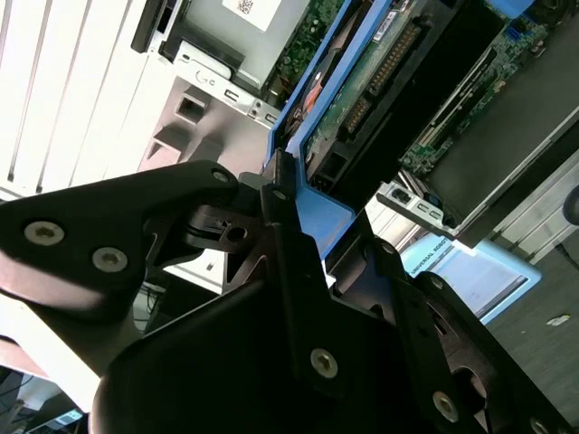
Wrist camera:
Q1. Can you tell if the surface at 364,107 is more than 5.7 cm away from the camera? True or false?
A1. true

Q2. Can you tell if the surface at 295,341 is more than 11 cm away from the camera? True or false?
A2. false

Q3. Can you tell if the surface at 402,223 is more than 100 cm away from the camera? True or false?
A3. false

